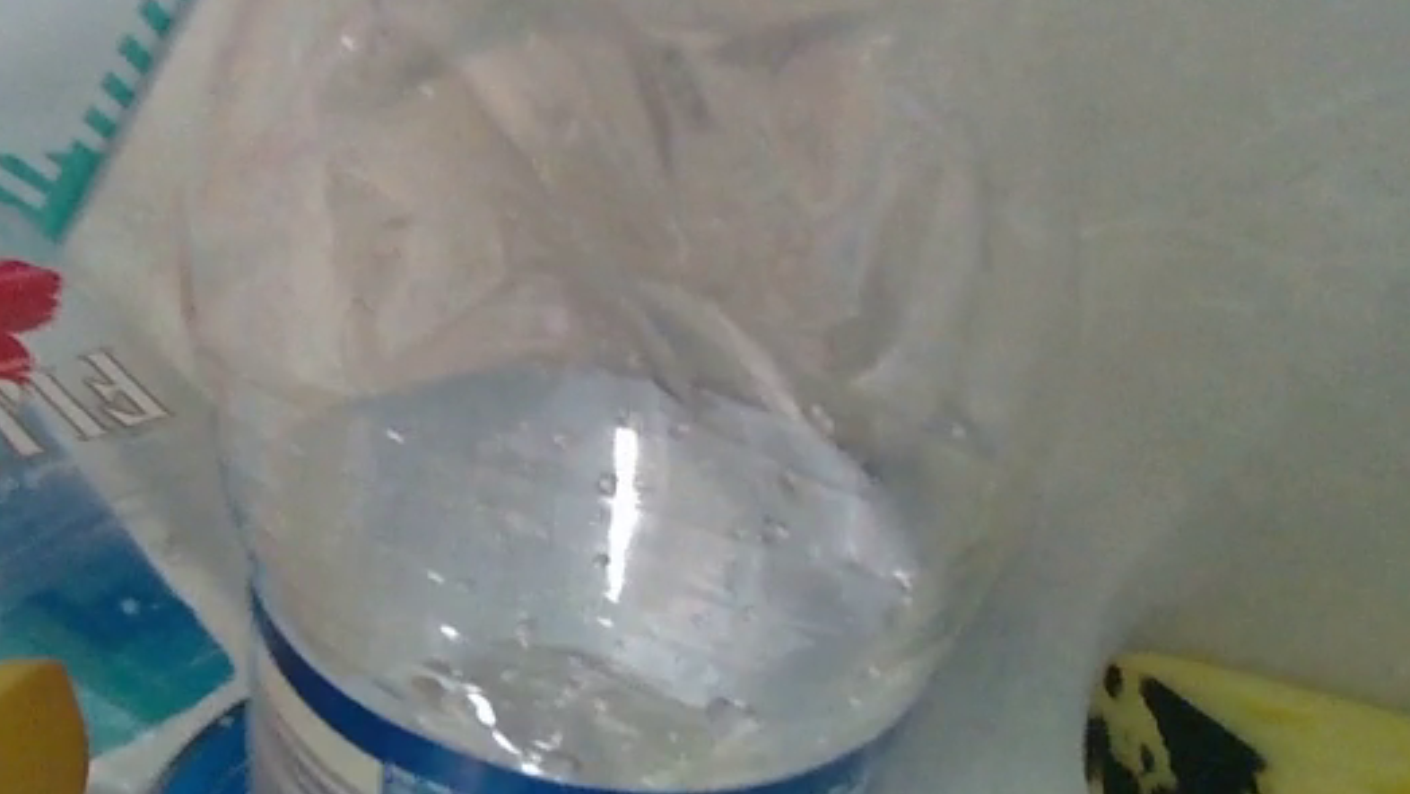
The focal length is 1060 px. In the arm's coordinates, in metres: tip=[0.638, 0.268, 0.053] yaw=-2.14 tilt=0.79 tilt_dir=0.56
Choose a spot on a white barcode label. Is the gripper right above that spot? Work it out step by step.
White barcode label: at (324, 779)
Going straight down, the gripper lands at: (582, 711)
Gap right in the picture ≈ -0.005 m
Gap up in the picture ≈ 0.003 m
Picture right, in the arm's axes = (cos(yaw), sin(yaw)) = (cos(-2.14), sin(-2.14)) = (-0.539, -0.842)
Picture up, in the arm's axes = (-sin(yaw), cos(yaw)) = (0.842, -0.539)
Move = gap right · picture right + gap up · picture up = -0.005 · (-0.539, -0.842) + 0.003 · (0.842, -0.539) = (0.005, 0.003) m
New position = tip + move = (0.638, 0.268) + (0.005, 0.003) = (0.643, 0.271) m
Length of the move = √(0.005² + 0.003²) = 0.006 m
Lined up (within 0.02 m)? 0.006 < 0.02, so yes
